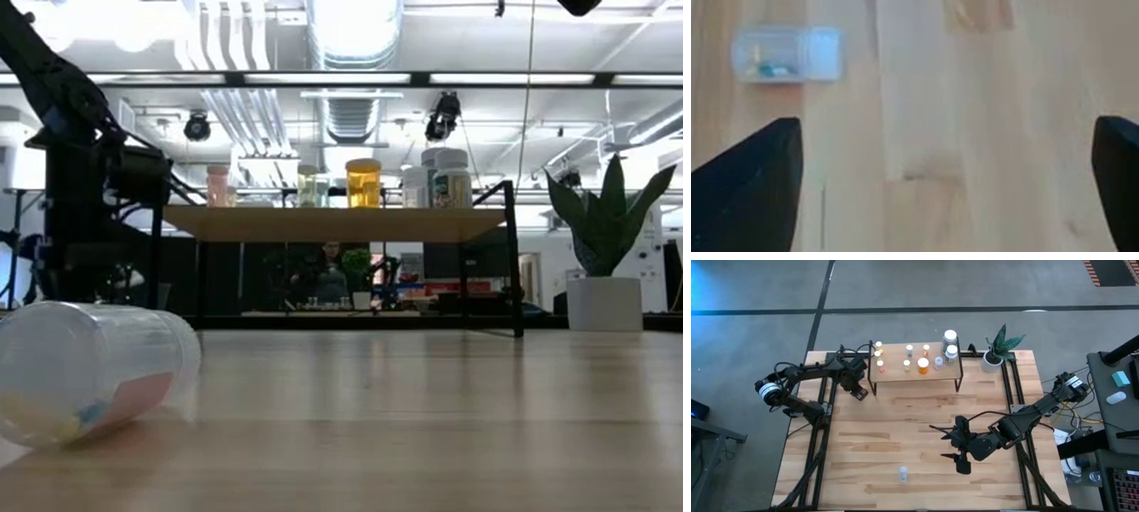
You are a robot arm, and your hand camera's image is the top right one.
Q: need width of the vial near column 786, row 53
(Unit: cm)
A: 3.3 cm.
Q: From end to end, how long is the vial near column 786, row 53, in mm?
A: 65 mm.
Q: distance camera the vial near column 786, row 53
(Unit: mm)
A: 345 mm.
